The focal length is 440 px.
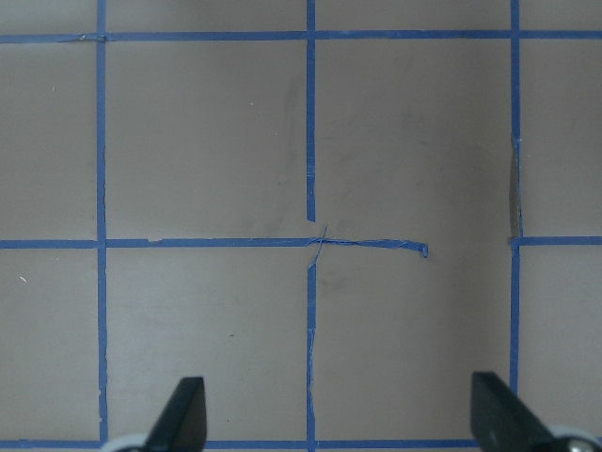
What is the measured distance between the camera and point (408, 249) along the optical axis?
1.685ft

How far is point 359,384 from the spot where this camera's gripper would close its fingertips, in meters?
0.39

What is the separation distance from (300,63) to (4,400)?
0.54 meters

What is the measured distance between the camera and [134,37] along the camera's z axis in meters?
0.51

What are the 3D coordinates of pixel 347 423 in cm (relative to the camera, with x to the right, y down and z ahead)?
(5.3, 23.4, 51.9)

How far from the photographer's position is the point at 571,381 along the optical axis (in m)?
0.52

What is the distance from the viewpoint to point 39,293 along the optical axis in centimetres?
51.7

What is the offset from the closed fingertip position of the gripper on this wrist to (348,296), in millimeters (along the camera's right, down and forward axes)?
(42, 25, 355)

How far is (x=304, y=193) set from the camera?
1.680 ft

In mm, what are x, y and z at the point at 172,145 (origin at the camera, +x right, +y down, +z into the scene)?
(-152, -94, 510)

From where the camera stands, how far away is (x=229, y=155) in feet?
1.68

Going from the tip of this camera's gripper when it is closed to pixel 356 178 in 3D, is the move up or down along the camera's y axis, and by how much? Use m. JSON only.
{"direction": "up", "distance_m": 0.113}

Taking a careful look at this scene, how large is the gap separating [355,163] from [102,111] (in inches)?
11.78

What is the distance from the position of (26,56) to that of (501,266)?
0.60 metres

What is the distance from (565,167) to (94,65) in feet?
1.84

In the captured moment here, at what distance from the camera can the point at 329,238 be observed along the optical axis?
514 millimetres

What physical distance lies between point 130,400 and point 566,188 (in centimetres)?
57.3

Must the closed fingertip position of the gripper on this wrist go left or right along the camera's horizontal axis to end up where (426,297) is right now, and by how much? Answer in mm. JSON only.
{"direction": "right", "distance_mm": 134}

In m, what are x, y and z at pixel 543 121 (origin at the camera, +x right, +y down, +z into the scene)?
(0.280, -0.121, 0.509)

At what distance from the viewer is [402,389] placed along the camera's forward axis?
518 mm

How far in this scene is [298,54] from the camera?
19.97 inches

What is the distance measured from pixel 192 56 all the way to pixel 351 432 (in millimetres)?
480
